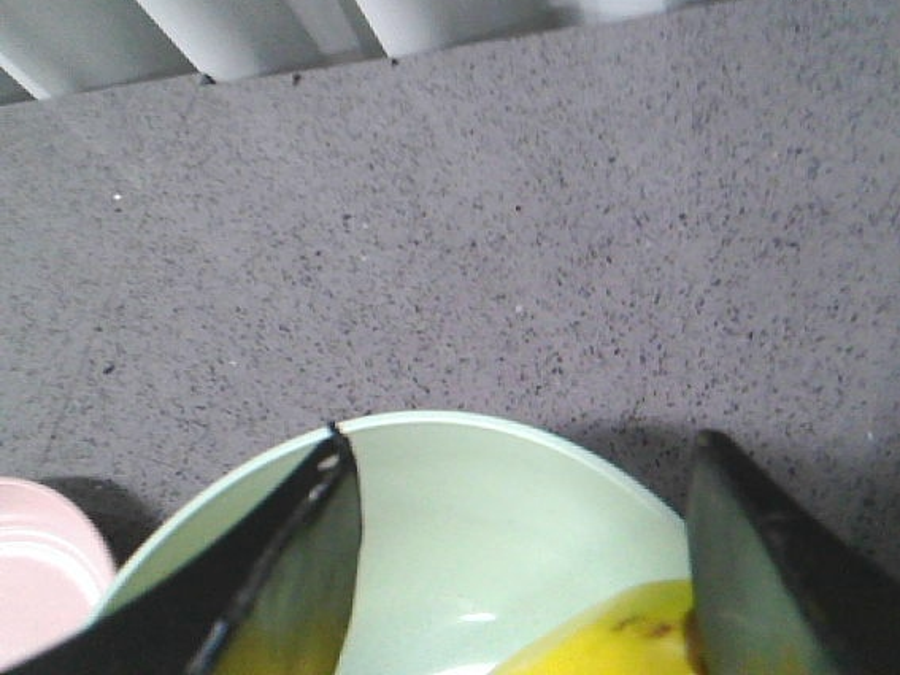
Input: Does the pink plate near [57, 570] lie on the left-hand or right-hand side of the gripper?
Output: My answer: left.
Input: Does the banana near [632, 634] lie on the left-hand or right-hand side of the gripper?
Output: My answer: right.
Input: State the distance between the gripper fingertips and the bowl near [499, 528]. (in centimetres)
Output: I'd put it at 12.5 centimetres.
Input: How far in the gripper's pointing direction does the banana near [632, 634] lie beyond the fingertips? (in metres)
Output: About 0.021 metres along the axis.
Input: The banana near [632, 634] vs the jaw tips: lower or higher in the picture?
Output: In the picture, the banana near [632, 634] appears lower than the jaw tips.
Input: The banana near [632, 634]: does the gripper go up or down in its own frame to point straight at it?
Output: The gripper should go down.
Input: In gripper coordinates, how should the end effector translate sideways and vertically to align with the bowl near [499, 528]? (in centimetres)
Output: Move 0.4 centimetres left and 8.2 centimetres down.
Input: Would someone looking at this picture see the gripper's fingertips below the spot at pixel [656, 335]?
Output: Yes.
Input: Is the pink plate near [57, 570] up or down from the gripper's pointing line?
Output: Move the gripper down.
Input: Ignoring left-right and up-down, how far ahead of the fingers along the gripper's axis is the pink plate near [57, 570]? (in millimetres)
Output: Around 158 millimetres forward.
